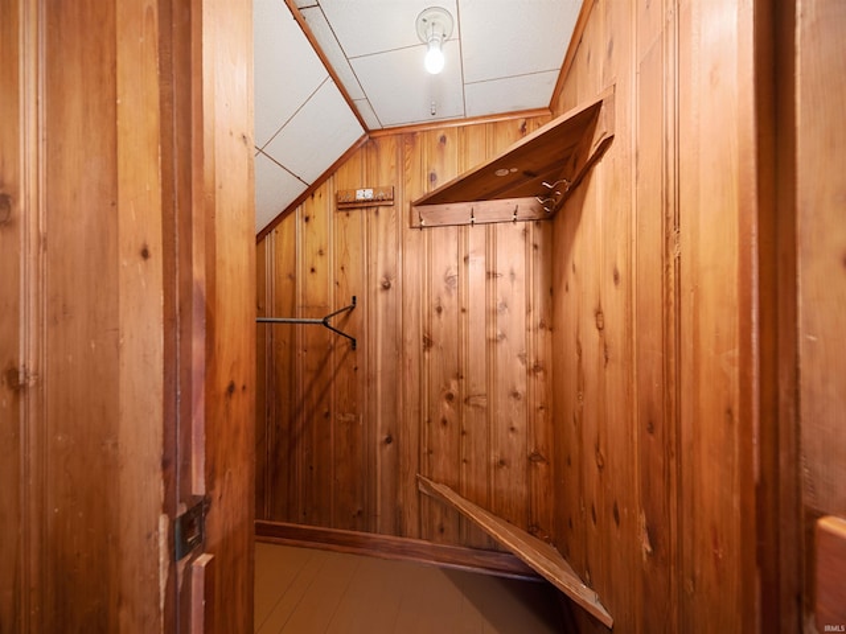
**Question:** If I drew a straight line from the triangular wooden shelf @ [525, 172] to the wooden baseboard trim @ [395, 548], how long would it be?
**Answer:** Close to 173.6 centimetres.

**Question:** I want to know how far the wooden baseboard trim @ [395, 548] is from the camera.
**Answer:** About 158.4 centimetres.

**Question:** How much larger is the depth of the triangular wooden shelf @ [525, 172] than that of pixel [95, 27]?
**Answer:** About 62.5 centimetres further away.

